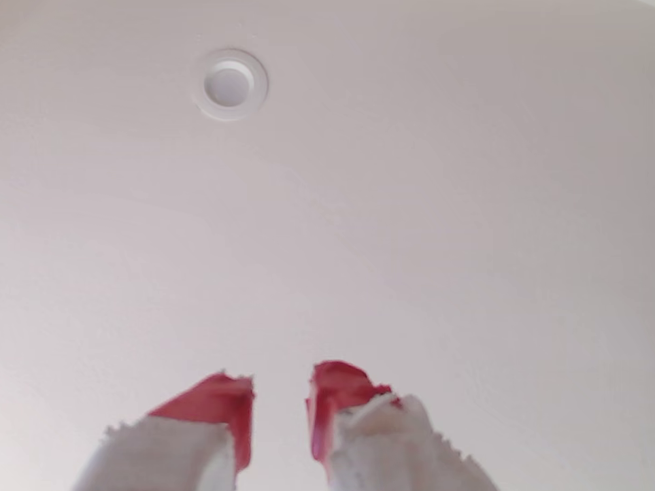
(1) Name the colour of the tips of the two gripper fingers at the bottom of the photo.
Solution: Red
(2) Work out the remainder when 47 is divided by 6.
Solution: The remainder is 5.
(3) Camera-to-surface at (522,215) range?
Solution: 60.2 centimetres
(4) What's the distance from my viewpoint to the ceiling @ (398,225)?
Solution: 59.5 centimetres
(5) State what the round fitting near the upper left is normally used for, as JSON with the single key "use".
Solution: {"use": "lighting a room"}
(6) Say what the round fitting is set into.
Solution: The ceiling
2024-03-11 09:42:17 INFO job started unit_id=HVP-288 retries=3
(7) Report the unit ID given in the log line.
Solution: The unit ID is HVP-288.
